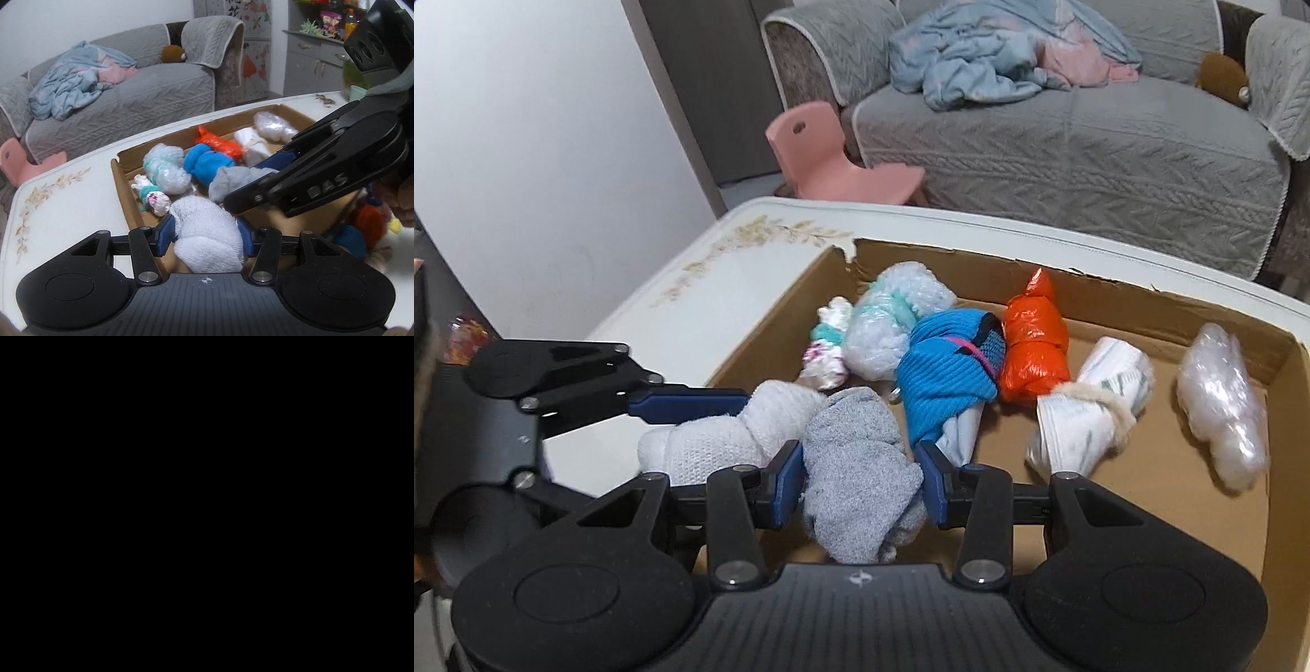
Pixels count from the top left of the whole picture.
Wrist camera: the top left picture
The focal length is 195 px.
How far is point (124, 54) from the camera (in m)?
1.133
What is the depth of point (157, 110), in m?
1.000
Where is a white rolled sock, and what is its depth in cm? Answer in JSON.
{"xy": [208, 233], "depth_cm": 11.6}
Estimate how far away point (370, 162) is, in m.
0.064
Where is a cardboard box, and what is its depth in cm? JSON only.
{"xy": [121, 181], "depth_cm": 20.7}
